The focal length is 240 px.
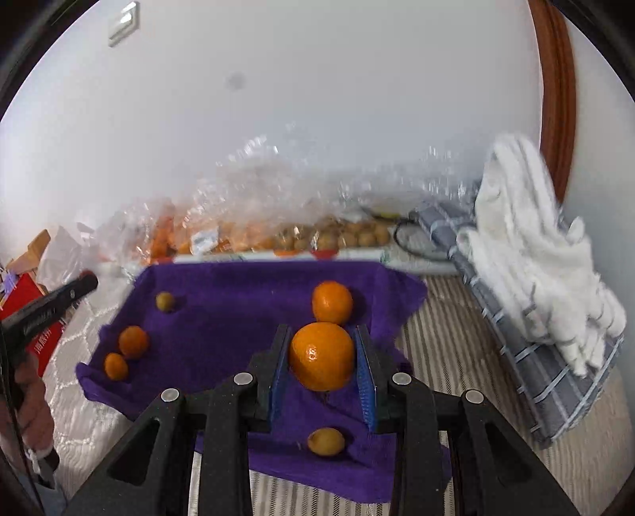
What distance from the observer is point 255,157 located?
0.319 metres

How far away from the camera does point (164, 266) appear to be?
0.978 ft

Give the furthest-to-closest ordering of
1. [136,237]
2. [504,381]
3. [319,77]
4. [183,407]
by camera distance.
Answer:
[136,237] > [319,77] > [504,381] > [183,407]

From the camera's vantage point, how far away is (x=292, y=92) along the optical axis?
0.293m

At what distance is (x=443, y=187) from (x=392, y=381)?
218mm

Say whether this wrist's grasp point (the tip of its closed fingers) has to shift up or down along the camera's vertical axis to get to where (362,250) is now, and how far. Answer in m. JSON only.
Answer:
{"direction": "up", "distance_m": 0.060}

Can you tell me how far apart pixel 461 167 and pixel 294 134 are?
0.757 ft

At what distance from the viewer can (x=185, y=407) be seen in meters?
0.064

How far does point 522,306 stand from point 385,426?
187 mm

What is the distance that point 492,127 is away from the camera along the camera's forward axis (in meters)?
0.290

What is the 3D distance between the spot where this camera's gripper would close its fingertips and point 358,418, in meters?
0.084

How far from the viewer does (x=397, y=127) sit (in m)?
0.314

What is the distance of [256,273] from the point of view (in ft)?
0.925

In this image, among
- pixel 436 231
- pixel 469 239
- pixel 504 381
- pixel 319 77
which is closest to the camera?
pixel 504 381

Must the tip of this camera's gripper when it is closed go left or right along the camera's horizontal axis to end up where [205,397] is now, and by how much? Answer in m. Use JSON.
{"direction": "left", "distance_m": 0.042}

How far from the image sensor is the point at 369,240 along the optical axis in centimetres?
32.0

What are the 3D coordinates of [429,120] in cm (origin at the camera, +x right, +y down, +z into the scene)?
(16.8, -23.4, 30.4)

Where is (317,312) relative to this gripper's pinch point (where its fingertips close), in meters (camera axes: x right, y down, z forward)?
(-0.006, 0.004, 0.099)

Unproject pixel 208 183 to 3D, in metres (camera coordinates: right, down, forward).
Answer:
(-0.188, -0.143, 0.358)

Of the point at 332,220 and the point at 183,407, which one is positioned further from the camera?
the point at 332,220

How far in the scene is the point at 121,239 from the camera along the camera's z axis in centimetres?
34.4

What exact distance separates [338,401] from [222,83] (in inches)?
17.59

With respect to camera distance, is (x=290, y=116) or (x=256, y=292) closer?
(x=256, y=292)

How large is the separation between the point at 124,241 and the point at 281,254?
32.0cm

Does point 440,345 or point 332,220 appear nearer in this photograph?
point 440,345

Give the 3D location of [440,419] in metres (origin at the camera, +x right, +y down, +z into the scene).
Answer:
(0.039, 0.049, 0.063)

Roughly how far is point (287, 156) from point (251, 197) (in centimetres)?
8.1
